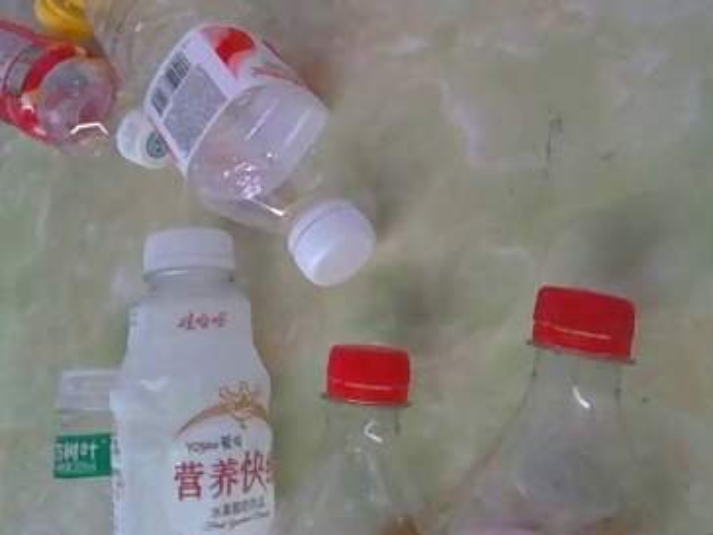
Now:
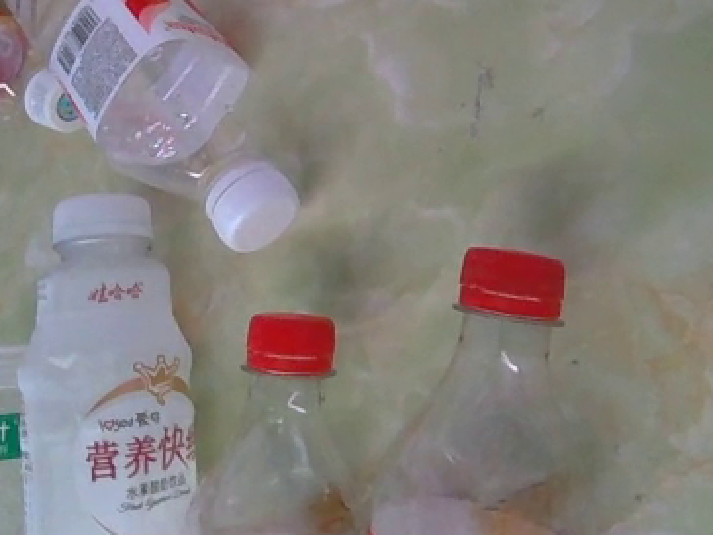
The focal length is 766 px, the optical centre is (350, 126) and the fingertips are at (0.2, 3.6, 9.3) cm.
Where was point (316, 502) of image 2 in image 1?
[390, 529]
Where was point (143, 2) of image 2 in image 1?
[232, 50]
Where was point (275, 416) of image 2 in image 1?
[353, 444]
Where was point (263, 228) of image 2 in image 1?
[342, 263]
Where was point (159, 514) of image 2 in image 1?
[241, 534]
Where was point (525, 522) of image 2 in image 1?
out of view
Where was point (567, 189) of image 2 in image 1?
[636, 231]
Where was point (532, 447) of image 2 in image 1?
[603, 482]
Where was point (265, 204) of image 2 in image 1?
[344, 241]
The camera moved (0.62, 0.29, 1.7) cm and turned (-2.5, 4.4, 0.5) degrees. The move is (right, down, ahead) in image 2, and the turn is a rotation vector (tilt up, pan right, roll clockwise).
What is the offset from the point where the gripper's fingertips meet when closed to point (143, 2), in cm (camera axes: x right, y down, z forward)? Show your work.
In image 1: (232, 50)
Lens distortion: small
Corrected for the turn = (232, 50) rotated by (2.5, -4.4, -0.5) degrees = (169, 16)
Parallax in x = 169 − 143 = 26 px
Pixels from centre = 169 − 350 = -181 px
Depth = (focal length × move right − pixels from centre × move ahead) ÷ parallax = (766 × 0.62 − (-181) × 1.7) ÷ 26 = (474.92 − (-307.7)) ÷ 26 = 782.62 ÷ 26 = 30.1 cm
Right of the camera = (x − centre x) × depth ÷ focal length = (143 − 350) × 30.1 ÷ 766 = -8.1 cm
Down from the camera = (y − centre y) × depth ÷ focal length = (2 − 126) × 30.1 ÷ 766 = -4.9 cm
From the fingertips = (right, down, depth) − fingertips = (-8.1, -4.9, 30.1) − (0.2, 3.6, 9.3) = (-8.3, -8.5, 20.8) cm
Between the fingers? no
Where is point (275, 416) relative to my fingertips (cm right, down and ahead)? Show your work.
In image 1: (353, 444)
Lens distortion: small
Corrected for the turn = (353, 444) rotated by (2.5, -4.4, -0.5) degrees = (297, 406)
Parallax in x = 297 − 275 = 22 px
Pixels from centre = 297 − 350 = -53 px
Depth = (focal length × move right − pixels from centre × move ahead) ÷ parallax = (766 × 0.62 − (-53) × 1.7) ÷ 22 = (474.92 − (-90.1)) ÷ 22 = 565.02 ÷ 22 = 25.7 cm
Right of the camera = (x − centre x) × depth ÷ focal length = (275 − 350) × 25.7 ÷ 766 = -2.5 cm
Down from the camera = (y − centre y) × depth ÷ focal length = (416 − 126) × 25.7 ÷ 766 = 9.7 cm
From the fingertips = (right, down, depth) − fingertips = (-2.5, 9.7, 25.7) − (0.2, 3.6, 9.3) = (-2.7, 6.1, 16.4) cm
Between the fingers? no
